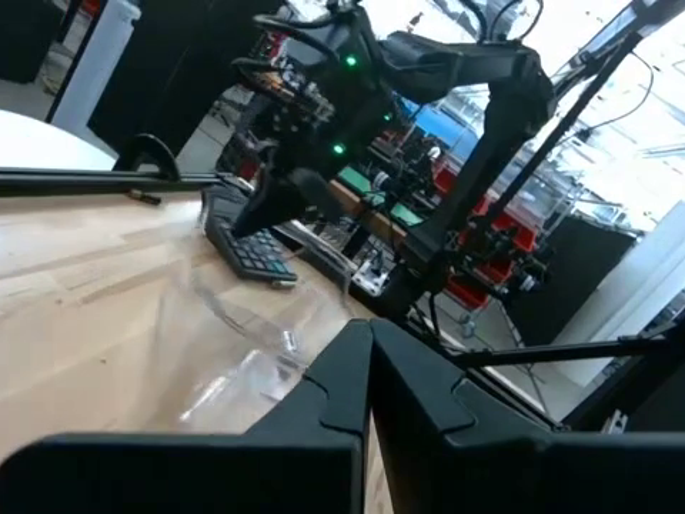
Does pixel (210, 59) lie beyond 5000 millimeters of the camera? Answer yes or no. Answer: No
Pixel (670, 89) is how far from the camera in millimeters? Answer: 4263
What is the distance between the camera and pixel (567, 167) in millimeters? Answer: 5059
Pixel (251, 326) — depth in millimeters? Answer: 491
